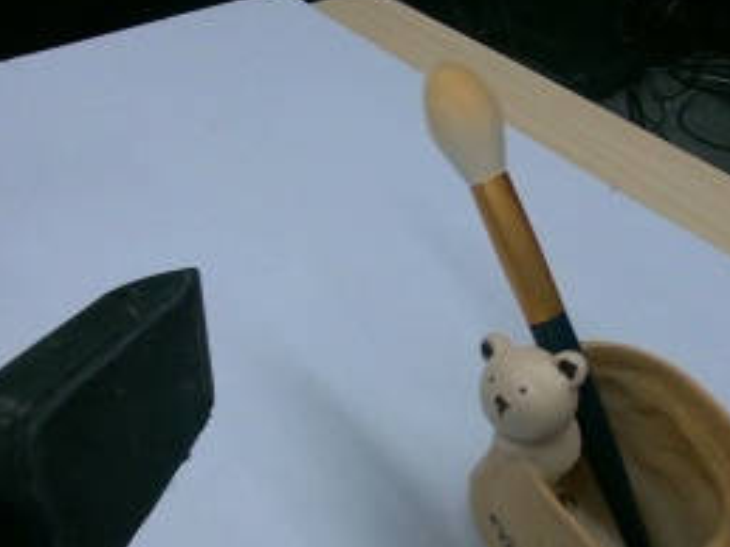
Question: The point at (215, 317): less than 71cm from camera?
Answer: yes

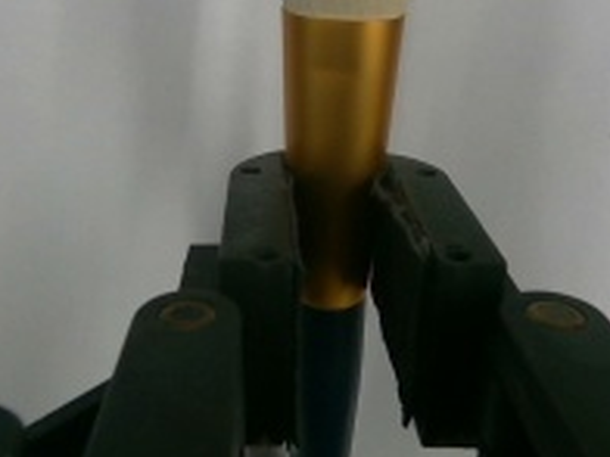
Question: The point at (197, 327): less than 3cm from camera?
Answer: no

